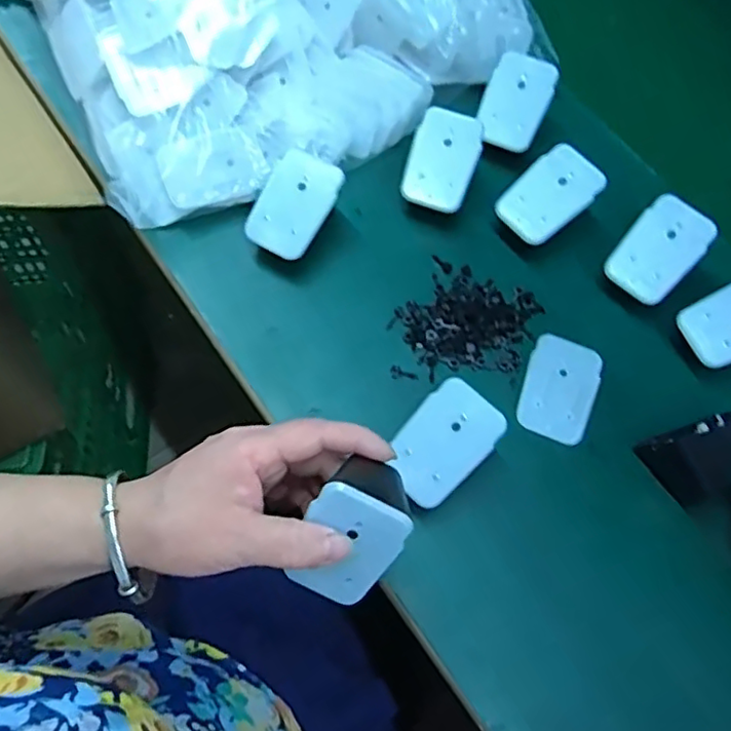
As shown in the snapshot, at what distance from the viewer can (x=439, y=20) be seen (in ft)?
1.479

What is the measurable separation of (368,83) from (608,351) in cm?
25.8

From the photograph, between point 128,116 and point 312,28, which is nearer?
point 128,116

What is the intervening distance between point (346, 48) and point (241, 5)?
0.088 meters

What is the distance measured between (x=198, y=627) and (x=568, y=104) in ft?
1.507

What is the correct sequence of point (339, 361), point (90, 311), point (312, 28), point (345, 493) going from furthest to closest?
1. point (90, 311)
2. point (312, 28)
3. point (339, 361)
4. point (345, 493)

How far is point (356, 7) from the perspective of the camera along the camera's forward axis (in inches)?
18.20

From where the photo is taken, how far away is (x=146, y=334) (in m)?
0.892

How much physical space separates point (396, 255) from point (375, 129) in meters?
0.097

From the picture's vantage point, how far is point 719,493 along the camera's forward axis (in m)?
0.377

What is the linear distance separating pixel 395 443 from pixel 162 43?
302mm

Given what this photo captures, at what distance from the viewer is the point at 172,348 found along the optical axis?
90.0 centimetres

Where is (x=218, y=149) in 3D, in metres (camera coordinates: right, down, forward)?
(-0.100, -0.146, 0.432)

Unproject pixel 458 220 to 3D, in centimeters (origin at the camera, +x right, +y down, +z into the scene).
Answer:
(6.7, -10.4, 45.8)

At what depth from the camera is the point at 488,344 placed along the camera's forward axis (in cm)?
42.3

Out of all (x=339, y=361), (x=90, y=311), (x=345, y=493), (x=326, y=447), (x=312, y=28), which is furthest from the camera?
(x=90, y=311)

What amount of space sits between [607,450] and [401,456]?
134 millimetres

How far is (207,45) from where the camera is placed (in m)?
0.421

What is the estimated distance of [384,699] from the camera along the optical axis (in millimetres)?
514

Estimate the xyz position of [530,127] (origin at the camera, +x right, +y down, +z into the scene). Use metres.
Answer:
(0.120, -0.174, 0.466)

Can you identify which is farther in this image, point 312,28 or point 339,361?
point 312,28

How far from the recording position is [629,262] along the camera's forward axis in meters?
0.426
